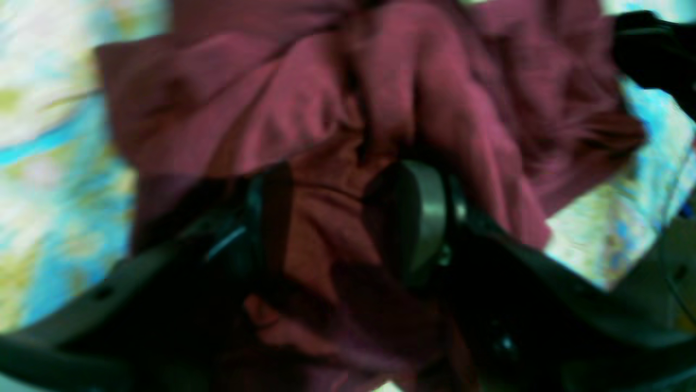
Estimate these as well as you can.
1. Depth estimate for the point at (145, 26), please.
Approx. 11.8 centimeters.
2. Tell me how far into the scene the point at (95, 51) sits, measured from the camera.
Approx. 11.0 centimeters.
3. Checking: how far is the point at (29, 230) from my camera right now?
Approx. 10.7 centimeters.
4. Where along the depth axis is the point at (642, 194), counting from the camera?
Approx. 31.1 centimeters.
